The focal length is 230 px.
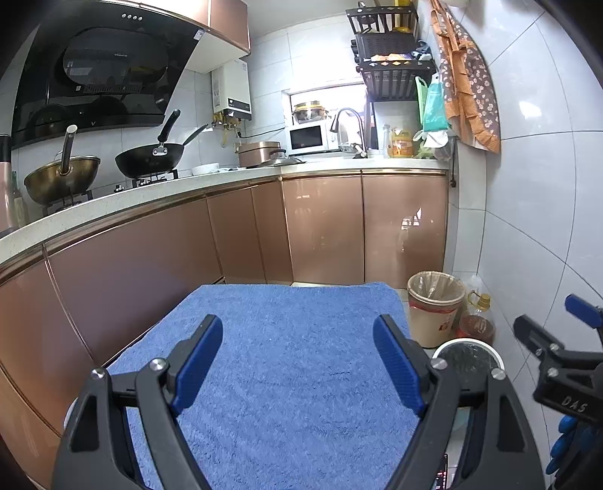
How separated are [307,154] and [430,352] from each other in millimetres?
1548

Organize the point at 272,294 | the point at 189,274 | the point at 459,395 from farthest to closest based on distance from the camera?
1. the point at 189,274
2. the point at 272,294
3. the point at 459,395

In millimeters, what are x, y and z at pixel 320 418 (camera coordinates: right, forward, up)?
(29, 260, -227)

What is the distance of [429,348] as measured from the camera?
86.8cm

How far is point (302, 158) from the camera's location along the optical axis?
168.3cm

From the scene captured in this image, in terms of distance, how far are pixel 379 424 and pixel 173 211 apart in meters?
0.71

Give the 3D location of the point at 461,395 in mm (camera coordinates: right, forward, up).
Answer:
(58, 55, -51)

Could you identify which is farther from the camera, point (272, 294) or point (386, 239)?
point (386, 239)

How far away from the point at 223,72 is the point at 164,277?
5.023 ft

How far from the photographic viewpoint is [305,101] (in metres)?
1.62

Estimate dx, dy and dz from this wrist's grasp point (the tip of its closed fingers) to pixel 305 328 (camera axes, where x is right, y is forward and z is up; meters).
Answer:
(0.014, 0.330, -0.118)

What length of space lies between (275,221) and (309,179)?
0.961 feet

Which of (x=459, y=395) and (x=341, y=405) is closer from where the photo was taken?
(x=459, y=395)

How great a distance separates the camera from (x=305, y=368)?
35.7 cm

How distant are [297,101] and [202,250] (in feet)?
5.19

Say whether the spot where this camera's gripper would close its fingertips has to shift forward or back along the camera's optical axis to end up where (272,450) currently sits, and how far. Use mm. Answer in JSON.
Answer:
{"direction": "forward", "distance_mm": 83}

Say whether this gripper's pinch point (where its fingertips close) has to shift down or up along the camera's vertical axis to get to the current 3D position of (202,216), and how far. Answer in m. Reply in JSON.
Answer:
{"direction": "up", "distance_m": 0.163}

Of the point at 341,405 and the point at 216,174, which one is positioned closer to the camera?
the point at 341,405

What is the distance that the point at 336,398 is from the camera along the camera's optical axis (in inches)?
11.41

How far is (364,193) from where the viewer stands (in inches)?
44.33

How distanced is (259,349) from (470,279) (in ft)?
3.21

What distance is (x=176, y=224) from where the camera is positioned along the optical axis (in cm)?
63.2

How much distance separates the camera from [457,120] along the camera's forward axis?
0.62 m

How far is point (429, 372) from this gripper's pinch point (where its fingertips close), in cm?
8.0

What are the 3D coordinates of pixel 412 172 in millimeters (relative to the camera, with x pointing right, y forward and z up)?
(559, 989, 401)

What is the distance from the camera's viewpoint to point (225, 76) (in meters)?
1.25

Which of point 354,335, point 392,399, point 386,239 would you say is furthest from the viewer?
point 386,239
